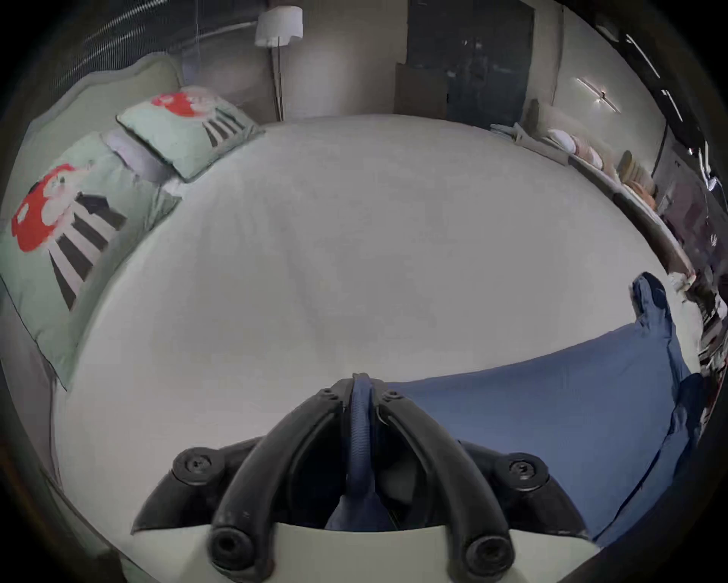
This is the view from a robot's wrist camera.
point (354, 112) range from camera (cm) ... 175.1
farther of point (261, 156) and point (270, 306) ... point (261, 156)
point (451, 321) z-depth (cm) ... 15.5
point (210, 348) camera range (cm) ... 14.4
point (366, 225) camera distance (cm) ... 22.5
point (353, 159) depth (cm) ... 35.4
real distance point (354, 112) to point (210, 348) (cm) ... 250.1
